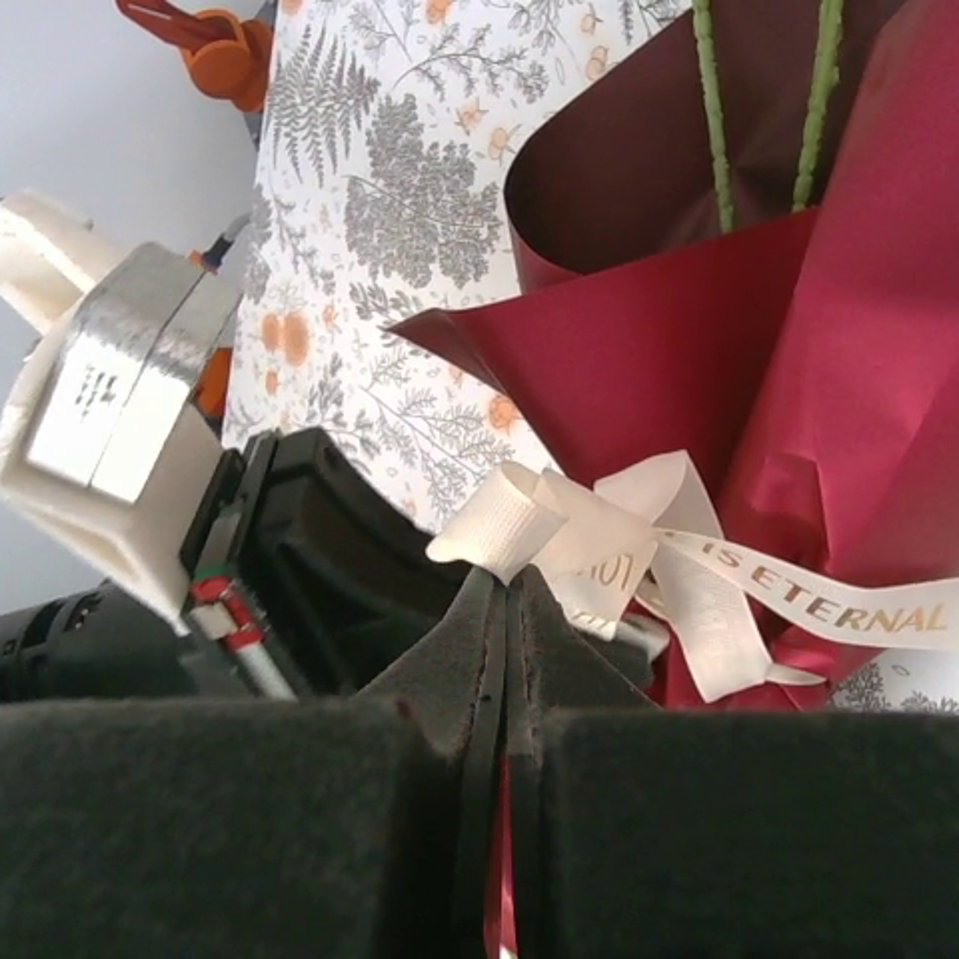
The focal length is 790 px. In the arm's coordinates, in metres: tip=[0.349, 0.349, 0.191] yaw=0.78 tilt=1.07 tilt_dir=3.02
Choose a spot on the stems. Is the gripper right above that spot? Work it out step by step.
Stems: pixel (716, 120)
Spot straight below the gripper: (797, 520)
Offset right in the picture ≈ -0.052 m
Offset up in the picture ≈ 0.126 m
Picture right, in the arm's axes = (cos(yaw), sin(yaw)) = (cos(0.78), sin(0.78)) = (0.711, 0.703)
Picture up, in the arm's axes = (-sin(yaw), cos(yaw)) = (-0.703, 0.711)
Move = offset right * picture right + offset up * picture up = -0.052 * (0.711, 0.703) + 0.126 * (-0.703, 0.711) = (-0.126, 0.053) m
New position = tip + move = (0.349, 0.349) + (-0.126, 0.053) = (0.223, 0.402) m
Length of the move = sqrt((-0.126)^2 + 0.053^2) = 0.137 m
Lined up (within 0.02 m)? 0.137 >= 0.02, so no
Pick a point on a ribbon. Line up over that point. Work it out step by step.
Ribbon: pixel (836, 610)
Spot straight below the gripper: (797, 520)
Offset right in the picture ≈ 0.010 m
Offset up in the picture ≈ -0.024 m
Picture right, in the arm's axes = (cos(yaw), sin(yaw)) = (cos(0.78), sin(0.78)) = (0.711, 0.703)
Picture up, in the arm's axes = (-sin(yaw), cos(yaw)) = (-0.703, 0.711)
Move = offset right * picture right + offset up * picture up = 0.010 * (0.711, 0.703) + (-0.024) * (-0.703, 0.711) = (0.024, -0.010) m
New position = tip + move = (0.349, 0.349) + (0.024, -0.010) = (0.373, 0.339) m
Length of the move = sqrt(0.024^2 + (-0.010)^2) = 0.026 m
Lined up before moving (within 0.02 m)? 0.026 >= 0.02, so no
